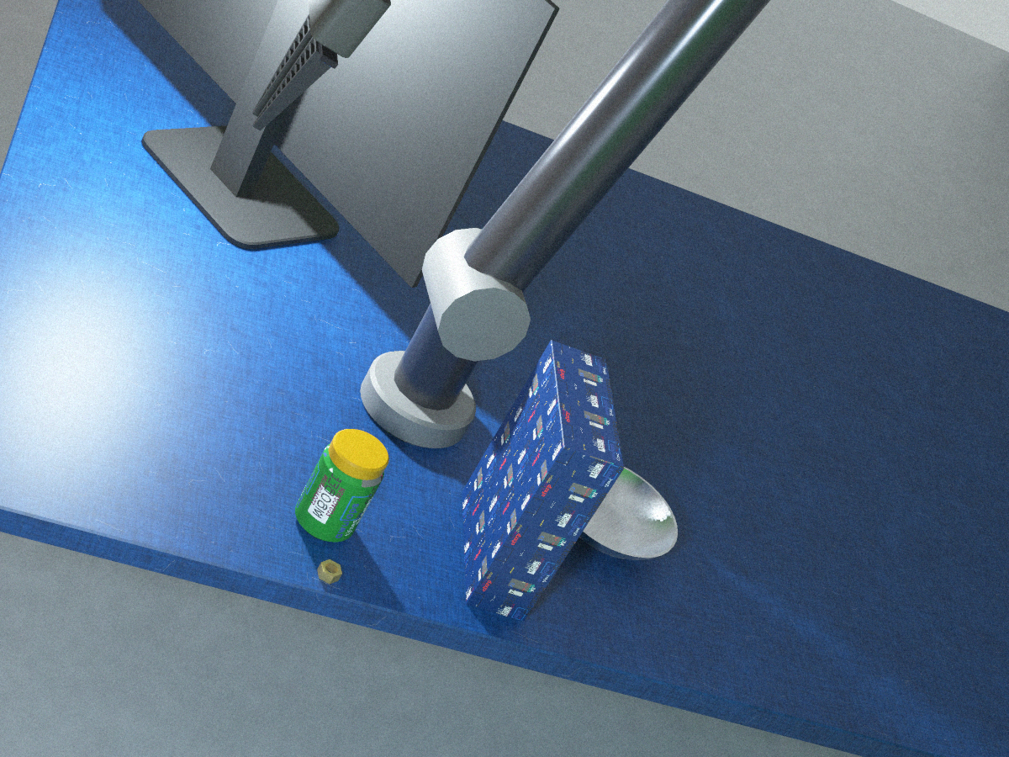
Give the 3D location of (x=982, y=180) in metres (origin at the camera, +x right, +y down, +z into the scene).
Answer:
(1.521, -0.630, 5.092)

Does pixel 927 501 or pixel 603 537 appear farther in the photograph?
pixel 927 501

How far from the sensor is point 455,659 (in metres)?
2.38

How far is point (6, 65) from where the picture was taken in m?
3.09

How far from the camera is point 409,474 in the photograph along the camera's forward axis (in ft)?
5.41

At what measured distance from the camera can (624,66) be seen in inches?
59.06

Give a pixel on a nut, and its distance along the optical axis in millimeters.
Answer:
(330, 568), 1485 millimeters

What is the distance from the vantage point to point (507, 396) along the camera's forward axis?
1.84 meters

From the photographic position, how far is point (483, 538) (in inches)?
60.96

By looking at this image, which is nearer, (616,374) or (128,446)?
(128,446)

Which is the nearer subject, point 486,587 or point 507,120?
point 486,587

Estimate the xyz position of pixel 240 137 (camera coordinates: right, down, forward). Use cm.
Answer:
(-30.8, -28.1, 186.5)

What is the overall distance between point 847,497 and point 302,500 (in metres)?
0.79

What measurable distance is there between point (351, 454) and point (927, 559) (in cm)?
84.5

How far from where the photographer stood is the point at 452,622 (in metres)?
1.51

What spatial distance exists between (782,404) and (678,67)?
2.419ft

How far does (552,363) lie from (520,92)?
8.581 ft

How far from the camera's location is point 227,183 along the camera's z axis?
1.89m

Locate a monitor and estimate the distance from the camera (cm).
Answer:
(352, 123), 177.7 cm
